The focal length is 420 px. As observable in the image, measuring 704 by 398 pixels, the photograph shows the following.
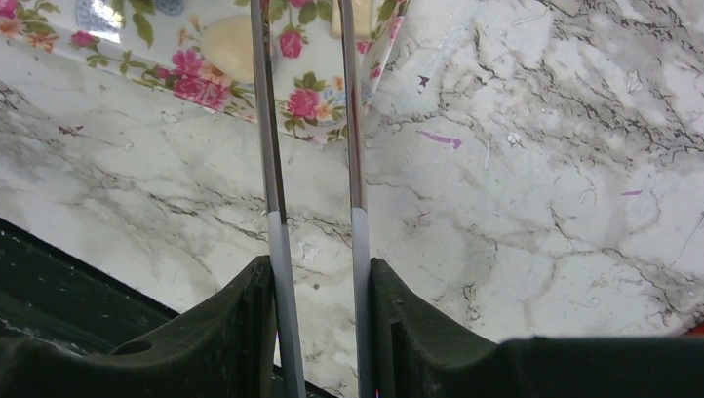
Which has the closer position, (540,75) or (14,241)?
(540,75)

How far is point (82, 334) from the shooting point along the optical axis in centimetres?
28.1

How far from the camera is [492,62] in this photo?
230mm

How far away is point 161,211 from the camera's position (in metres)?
0.253

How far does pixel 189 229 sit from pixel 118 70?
98 mm

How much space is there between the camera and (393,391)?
0.080 meters

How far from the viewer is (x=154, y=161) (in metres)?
0.243

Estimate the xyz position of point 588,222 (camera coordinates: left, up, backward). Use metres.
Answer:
(-0.146, -0.015, -0.263)

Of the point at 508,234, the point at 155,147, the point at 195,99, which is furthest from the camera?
the point at 508,234

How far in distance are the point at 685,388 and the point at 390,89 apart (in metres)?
0.215

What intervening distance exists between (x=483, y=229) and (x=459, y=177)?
38 mm

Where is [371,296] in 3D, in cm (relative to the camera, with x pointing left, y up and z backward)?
(-0.6, -2.9, -12.7)

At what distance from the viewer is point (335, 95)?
9.06 inches

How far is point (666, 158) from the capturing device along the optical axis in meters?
0.251

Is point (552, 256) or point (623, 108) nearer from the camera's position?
point (623, 108)

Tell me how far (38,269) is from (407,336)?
28.5 cm

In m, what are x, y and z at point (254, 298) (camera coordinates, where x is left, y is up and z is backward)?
(0.024, -0.025, -0.105)

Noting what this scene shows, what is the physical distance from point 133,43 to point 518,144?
0.217 metres

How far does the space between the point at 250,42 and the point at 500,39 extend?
0.129m

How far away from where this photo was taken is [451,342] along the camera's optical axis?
0.074 meters

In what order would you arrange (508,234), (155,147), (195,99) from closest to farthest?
(195,99)
(155,147)
(508,234)

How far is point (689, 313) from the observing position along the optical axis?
0.288 meters

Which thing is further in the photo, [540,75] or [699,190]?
[699,190]
